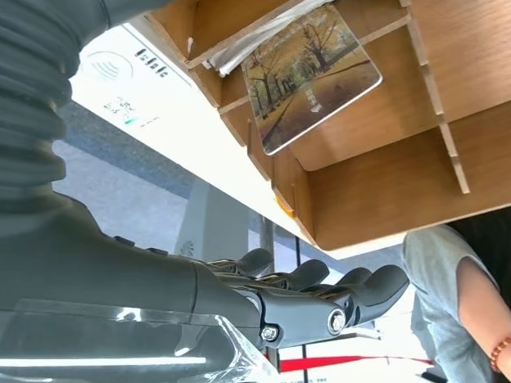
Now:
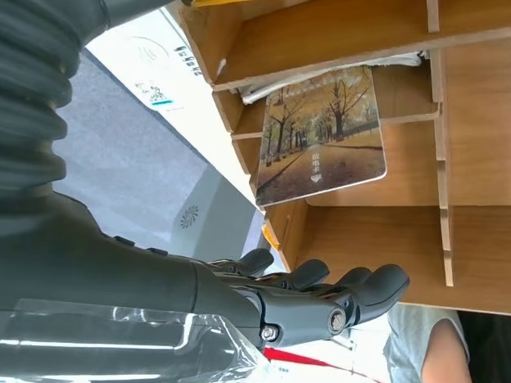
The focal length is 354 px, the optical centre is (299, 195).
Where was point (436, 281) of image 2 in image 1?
[451, 195]
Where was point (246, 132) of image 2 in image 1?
[232, 101]
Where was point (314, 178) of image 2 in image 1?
[314, 110]
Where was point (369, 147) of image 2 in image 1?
[357, 64]
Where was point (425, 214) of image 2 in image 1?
[421, 140]
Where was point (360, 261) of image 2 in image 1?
[374, 204]
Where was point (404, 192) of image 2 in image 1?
[395, 125]
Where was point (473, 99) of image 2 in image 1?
[433, 10]
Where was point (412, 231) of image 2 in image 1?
[413, 160]
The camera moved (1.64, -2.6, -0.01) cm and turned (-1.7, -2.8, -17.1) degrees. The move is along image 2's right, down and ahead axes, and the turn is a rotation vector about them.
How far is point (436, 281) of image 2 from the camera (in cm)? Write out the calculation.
In image 1: (451, 195)
Lens distortion: small
With the camera's turn undone = (451, 195) rotated by (1.7, 2.8, 17.1) degrees = (466, 233)
Shift in y = 233 - 281 = -48 px
Pixels from centre = 233 - 195 = 38 px
Depth = (focal length * move down - pixels from centre * move ahead) / shift = (354 * (-2.6) - 38 * (-0.01)) / (-48) = (-920.4 - (-0.38)) / (-48) = -920.02 / (-48) = 19.2 cm
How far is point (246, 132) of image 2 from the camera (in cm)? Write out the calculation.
In image 1: (232, 101)
Lens distortion: small
With the camera's turn undone = (232, 101) rotated by (1.7, 2.8, 17.1) degrees = (281, 77)
Shift in y = 77 - 132 = -55 px
Pixels from centre = 77 - 195 = -118 px
Depth = (focal length * move down - pixels from centre * move ahead) / shift = (354 * (-2.6) - (-118) * (-0.01)) / (-55) = (-920.4 - 1.18) / (-55) = -921.58 / (-55) = 16.8 cm
